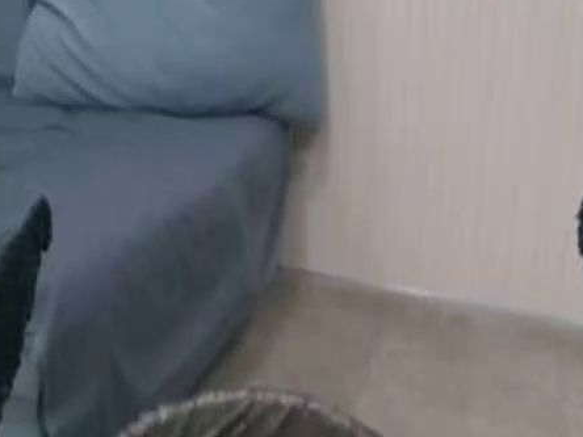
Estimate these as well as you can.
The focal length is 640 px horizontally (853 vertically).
Estimate the true distance between the spot at pixel (473, 148) and the spot at pixel (290, 126). (Unit: centimeters) 37 cm
What is the distance between the camera and the spot at pixel (482, 120)? (Unit: centimeters) 128 cm
Give the range difference of the spot at pixel (290, 126) relative to the spot at pixel (431, 429). (Unit: centimeters) 30 cm
Distance between the spot at pixel (351, 285) and the spot at pixel (482, 120) please
(Unit: centimeters) 38 cm
Please estimate how far the spot at pixel (336, 366) lies from the spot at pixel (398, 419). (Unit: centimeters) 15 cm
Figure out the depth difference between the spot at pixel (351, 285) and the closer spot at pixel (398, 419)
(Unit: centimeters) 38 cm
